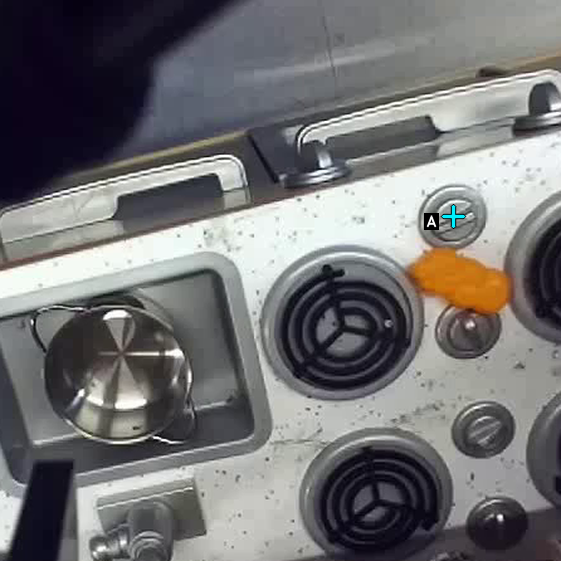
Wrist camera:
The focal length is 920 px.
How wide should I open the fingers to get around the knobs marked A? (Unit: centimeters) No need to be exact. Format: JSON {"estimate_cm": 5}
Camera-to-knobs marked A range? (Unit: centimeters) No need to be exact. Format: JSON {"estimate_cm": 74}
